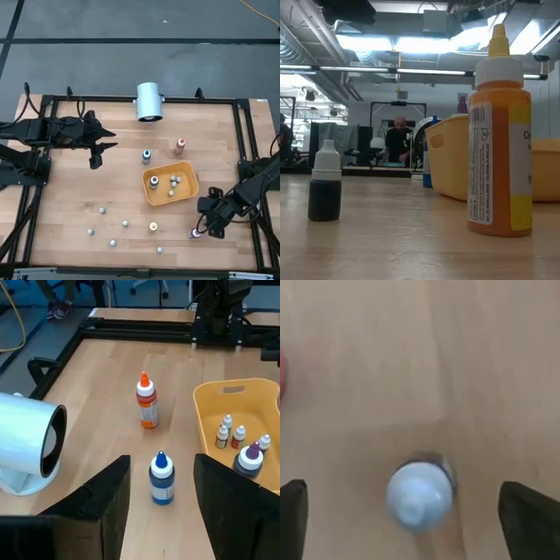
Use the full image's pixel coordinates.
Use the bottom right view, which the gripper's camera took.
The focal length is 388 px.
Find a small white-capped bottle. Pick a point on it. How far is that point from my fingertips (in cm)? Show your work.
Where the fingertips would meet: pixel (409, 503), depth: about 10.9 cm
Small white-capped bottle: pixel (418, 493), depth: about 9.8 cm
Ahead = object depth - fingertip depth = 9.8 - 10.9 = -1.1 cm
Right of the fingertips: about 0.1 cm
Down from the fingertips: about -0.5 cm
Straight-line distance = sqrt(ahead^2 + right^2 + down^2) = sqrt((-1.1)^2 + 0.1^2 + (-0.5)^2) = 1.2 cm
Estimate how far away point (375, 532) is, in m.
0.143
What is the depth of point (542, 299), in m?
0.125
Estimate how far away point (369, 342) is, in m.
0.138
